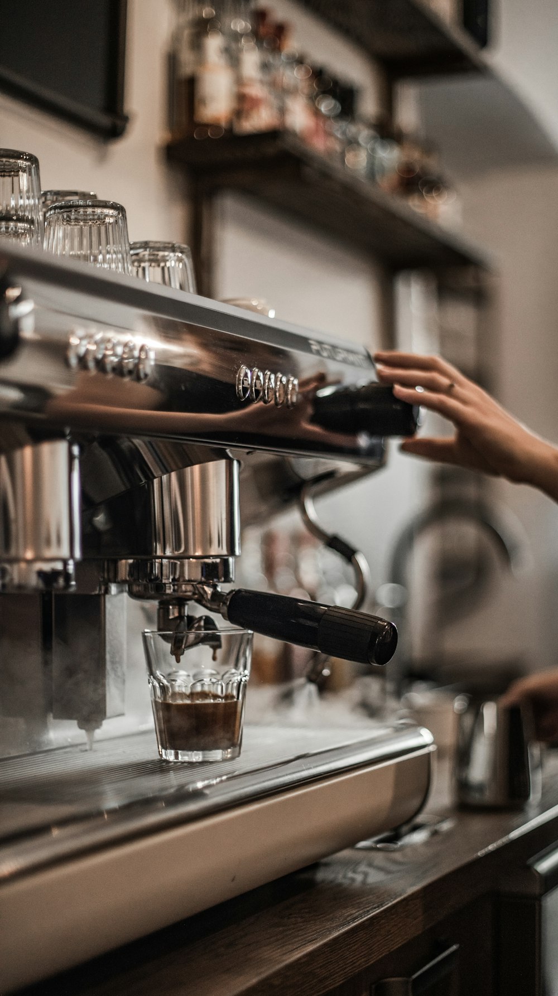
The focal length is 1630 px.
How far from the camera would you say the ribbed glass tumbler near <198, 691> is? Give it in metres. Leave out the unit. -> 1.24
What's the depth of the surface at <307, 19> in this frame? Give it in metres. Leave out the unit. -> 2.30
closer one? the stacked glass near <89, 233> / the steam wand near <343, 552> -> stacked glass
Compare the depth of the surface at <283, 357> and the metal pitcher near <495, 754>; which is closer to the camera? -> surface at <283, 357>
Checking: how far is the metal pitcher near <495, 754> from the stacked glass near <89, 233>? Give it in metres. Leave out the unit. -> 0.69
Distance of the surface at <187, 314> from the lens? Give it in metres. Leave out the unit. -> 1.16
Tell me how far into the scene the surface at <65, 296> sits, measured from the camera. Give it in metres. Leave out the unit. -> 1.07
